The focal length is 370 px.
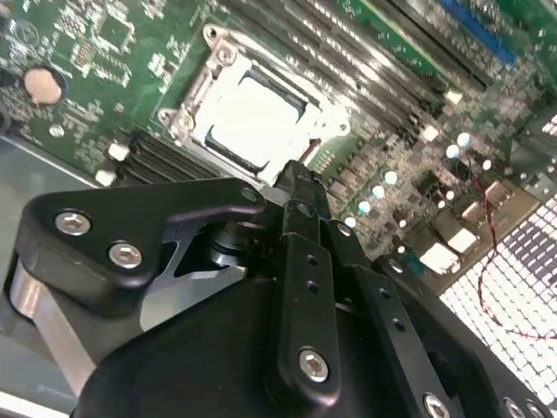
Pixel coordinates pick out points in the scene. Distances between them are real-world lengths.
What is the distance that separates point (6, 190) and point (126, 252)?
0.170 metres

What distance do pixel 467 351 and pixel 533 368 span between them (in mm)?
123

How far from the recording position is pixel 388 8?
0.632 feet

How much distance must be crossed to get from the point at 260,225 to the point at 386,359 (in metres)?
0.052

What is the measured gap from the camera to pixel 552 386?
16.9 centimetres

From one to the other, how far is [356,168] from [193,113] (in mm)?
108

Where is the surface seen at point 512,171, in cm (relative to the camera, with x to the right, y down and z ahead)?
(15.1, -2.4, 23.6)

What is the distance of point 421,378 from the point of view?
0.230ft

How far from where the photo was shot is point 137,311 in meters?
0.072

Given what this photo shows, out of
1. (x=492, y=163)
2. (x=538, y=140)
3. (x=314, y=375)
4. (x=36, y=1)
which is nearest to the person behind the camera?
(x=314, y=375)

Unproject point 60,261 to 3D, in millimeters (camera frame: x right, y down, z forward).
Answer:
(-38, 9, 63)

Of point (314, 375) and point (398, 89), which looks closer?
point (314, 375)

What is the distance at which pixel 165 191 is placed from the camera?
0.302ft

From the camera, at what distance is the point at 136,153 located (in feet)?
0.749

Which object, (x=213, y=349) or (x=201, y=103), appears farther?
(x=201, y=103)

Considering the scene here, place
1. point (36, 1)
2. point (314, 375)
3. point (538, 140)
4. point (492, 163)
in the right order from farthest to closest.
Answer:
point (492, 163), point (538, 140), point (36, 1), point (314, 375)

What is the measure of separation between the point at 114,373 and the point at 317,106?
0.637ft

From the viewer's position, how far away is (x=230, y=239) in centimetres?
10.8

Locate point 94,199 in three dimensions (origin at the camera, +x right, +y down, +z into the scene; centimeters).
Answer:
(-3.9, -0.2, 7.7)

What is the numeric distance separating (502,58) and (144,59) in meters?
0.206

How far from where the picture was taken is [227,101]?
0.701 feet

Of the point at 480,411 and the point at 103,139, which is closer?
the point at 480,411

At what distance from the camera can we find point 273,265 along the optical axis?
3.75 inches
